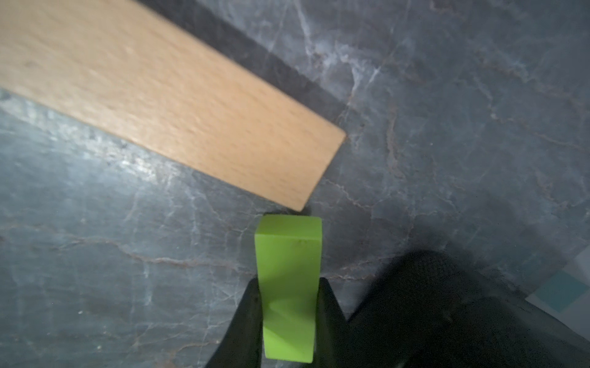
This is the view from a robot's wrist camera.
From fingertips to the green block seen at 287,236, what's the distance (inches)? Approximately 1.4 inches.
